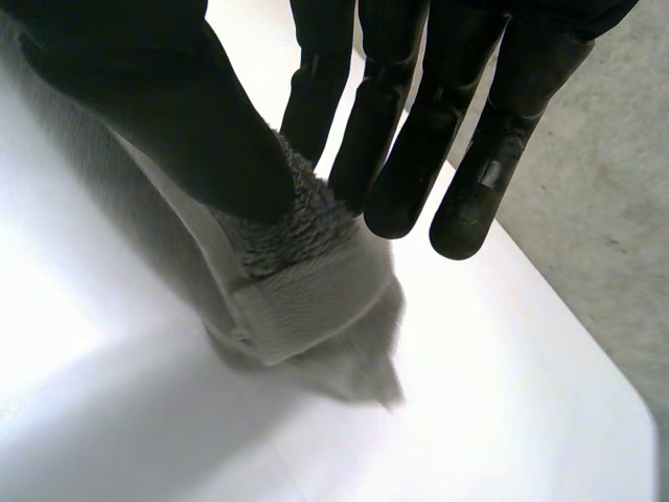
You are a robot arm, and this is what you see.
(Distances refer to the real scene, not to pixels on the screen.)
Q: What's the spatial distance between the spot at (614,265) and the spot at (493,417)? Answer in a sentence.
A: The spot at (614,265) and the spot at (493,417) are 14.2 inches apart.
Q: What's the spatial distance between the spot at (619,32) and the spot at (649,290)? Answer in a sentence.
A: The spot at (619,32) and the spot at (649,290) are 13.5 inches apart.
Q: What's the spatial distance between the spot at (512,242) and the spot at (254,91)? Answer in a sentence.
A: The spot at (512,242) and the spot at (254,91) are 17.5 inches apart.
Q: What's the z-distance of the spot at (619,32) from the camera? Answer in a sentence.
A: Measured from the camera, the spot at (619,32) is 20.3 inches away.
Q: please estimate depth for the spot at (649,290)
Tell me briefly.
A: The spot at (649,290) sits 22.2 inches from the camera.
Q: Of the two, the spot at (493,417) and the spot at (614,265), which one is farther back? Answer in a sentence.
A: Of the spot at (493,417) and the spot at (614,265), the more remote from the camera is the spot at (614,265).
Q: Find the depth of the spot at (512,242). Answer in a sentence.
A: In this image, the depth of the spot at (512,242) is roughly 25.5 inches.
Q: Estimate how far from the lens the spot at (254,91) is. Answer in a sentence.
A: Seen from the camera, the spot at (254,91) lies at a depth of 20.3 inches.
